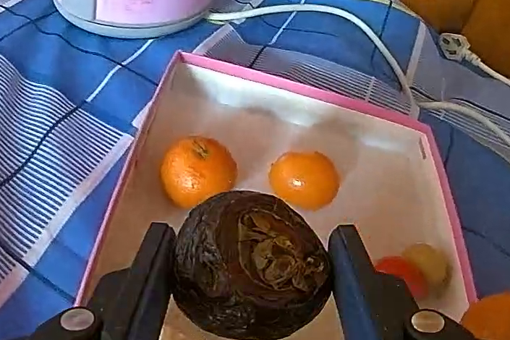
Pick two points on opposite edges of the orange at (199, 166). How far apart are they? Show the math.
True size: about 3.7 cm
Edge pixels: (163, 184), (229, 152)
Size in the image = sqrt((229 - 163)^2 + (184 - 152)^2) = 73 px
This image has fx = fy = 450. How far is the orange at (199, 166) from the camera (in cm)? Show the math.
Depth = focal length * true size / size in the image = 450 * 3.7 / 73 = 22.8 cm
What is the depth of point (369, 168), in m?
0.294
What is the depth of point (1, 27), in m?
0.305
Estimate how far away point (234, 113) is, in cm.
29.7
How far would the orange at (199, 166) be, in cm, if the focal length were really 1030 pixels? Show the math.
Depth = focal length * true size / size in the image = 1030 * 3.7 / 73 = 52.2 cm
